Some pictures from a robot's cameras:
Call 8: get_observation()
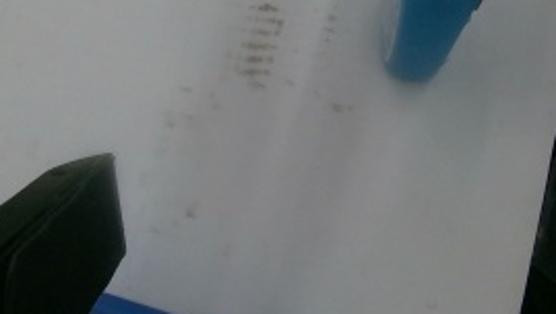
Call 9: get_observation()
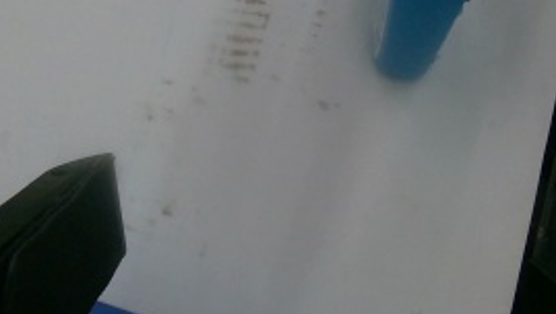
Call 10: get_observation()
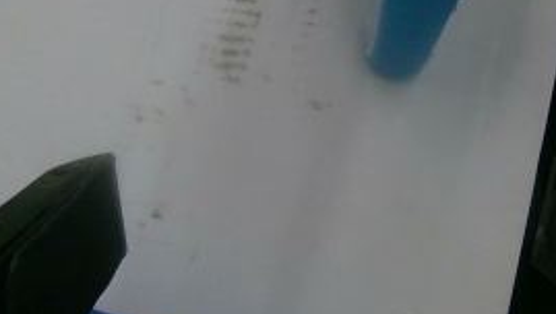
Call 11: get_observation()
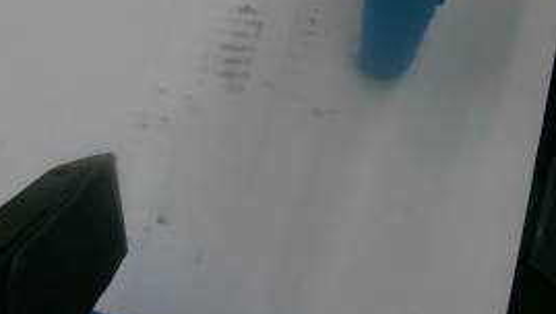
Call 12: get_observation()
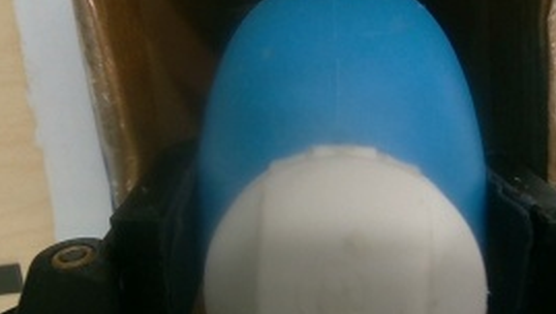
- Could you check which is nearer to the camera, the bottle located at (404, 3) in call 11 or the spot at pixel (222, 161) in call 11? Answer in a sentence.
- The bottle located at (404, 3) in call 11 and the spot at pixel (222, 161) in call 11 differ in depth, and the closer of them is the bottle located at (404, 3) in call 11.
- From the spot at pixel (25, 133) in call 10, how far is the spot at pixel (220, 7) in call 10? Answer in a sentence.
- The distance from the spot at pixel (25, 133) in call 10 to the spot at pixel (220, 7) in call 10 is 18.5 centimetres.
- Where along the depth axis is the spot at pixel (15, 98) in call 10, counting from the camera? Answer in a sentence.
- The image puts the spot at pixel (15, 98) in call 10 at a depth of 36.6 centimetres.
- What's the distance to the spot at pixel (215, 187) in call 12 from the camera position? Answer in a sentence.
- The camera is separated from the spot at pixel (215, 187) in call 12 by 8.1 centimetres.
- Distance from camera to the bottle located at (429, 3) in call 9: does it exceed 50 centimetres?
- no
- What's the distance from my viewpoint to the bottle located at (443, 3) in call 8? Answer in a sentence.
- The bottle located at (443, 3) in call 8 is at a depth of 22.4 centimetres.
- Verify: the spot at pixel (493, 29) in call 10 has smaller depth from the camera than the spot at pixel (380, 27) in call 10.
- no
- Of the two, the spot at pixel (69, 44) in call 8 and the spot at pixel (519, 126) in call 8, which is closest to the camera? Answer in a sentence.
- Looking at the spot at pixel (69, 44) in call 8 and the spot at pixel (519, 126) in call 8, the camera sits closer to the spot at pixel (519, 126) in call 8.
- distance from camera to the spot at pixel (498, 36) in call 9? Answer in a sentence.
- The depth of the spot at pixel (498, 36) in call 9 is 33.4 centimetres.
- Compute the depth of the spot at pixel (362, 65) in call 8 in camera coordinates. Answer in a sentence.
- Seen from the camera, the spot at pixel (362, 65) in call 8 lies at a depth of 35.6 centimetres.
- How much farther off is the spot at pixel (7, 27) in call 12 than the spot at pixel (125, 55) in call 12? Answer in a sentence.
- The depth of the spot at pixel (7, 27) in call 12 minus the depth of the spot at pixel (125, 55) in call 12 comes out to 18.0 centimetres.
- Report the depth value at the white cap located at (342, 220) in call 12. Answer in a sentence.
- The range from the camera to the white cap located at (342, 220) in call 12 is 6.2 centimetres.
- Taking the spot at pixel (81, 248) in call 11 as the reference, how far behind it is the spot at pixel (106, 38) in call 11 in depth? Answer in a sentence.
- With the spot at pixel (81, 248) in call 11 set to zero depth, the spot at pixel (106, 38) in call 11 sits at 29.8 centimetres.
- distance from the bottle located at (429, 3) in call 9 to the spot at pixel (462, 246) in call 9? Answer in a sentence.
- The distance separating the bottle located at (429, 3) in call 9 and the spot at pixel (462, 246) in call 9 is roughly 17.6 centimetres.
